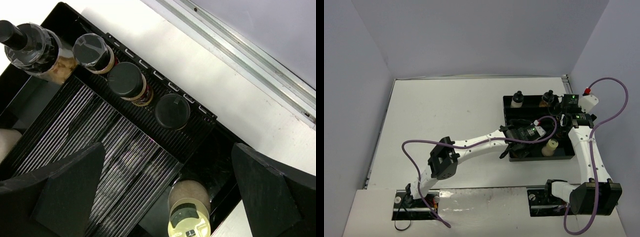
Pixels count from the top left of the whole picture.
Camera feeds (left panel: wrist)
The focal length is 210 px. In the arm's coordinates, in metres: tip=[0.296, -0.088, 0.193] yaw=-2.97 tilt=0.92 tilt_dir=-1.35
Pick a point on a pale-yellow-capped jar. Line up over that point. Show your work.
Pale-yellow-capped jar: at (189, 225)
Spot straight below the gripper: (177, 138)
Error right in the picture ≈ 0.016 m
Error up in the picture ≈ -0.089 m
Picture right, in the arm's axes = (cos(yaw), sin(yaw)) = (cos(-2.97), sin(-2.97)) = (-0.985, -0.171)
Picture up, in the arm's axes = (-sin(yaw), cos(yaw)) = (0.171, -0.985)
Move = error right * picture right + error up * picture up = 0.016 * (-0.985, -0.171) + (-0.089) * (0.171, -0.985) = (-0.031, 0.085) m
New position = tip + move = (0.296, -0.088) + (-0.031, 0.085) = (0.265, -0.003) m
Length of the move = sqrt((-0.031)^2 + 0.085^2) = 0.090 m
Already lined up (within 0.02 m)? 0.090 >= 0.02, so no
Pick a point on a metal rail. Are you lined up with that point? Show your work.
Metal rail: at (255, 64)
Spot straight below the gripper: (177, 138)
Error right in the picture ≈ 0.133 m
Error up in the picture ≈ 0.121 m
Picture right, in the arm's axes = (cos(yaw), sin(yaw)) = (cos(-2.97), sin(-2.97)) = (-0.985, -0.171)
Picture up, in the arm's axes = (-sin(yaw), cos(yaw)) = (0.171, -0.985)
Move = error right * picture right + error up * picture up = 0.133 * (-0.985, -0.171) + 0.121 * (0.171, -0.985) = (-0.110, -0.142) m
New position = tip + move = (0.296, -0.088) + (-0.110, -0.142) = (0.186, -0.230) m
Length of the move = sqrt((-0.110)^2 + (-0.142)^2) = 0.180 m
Lined up (within 0.02 m)? 0.180 >= 0.02, so no
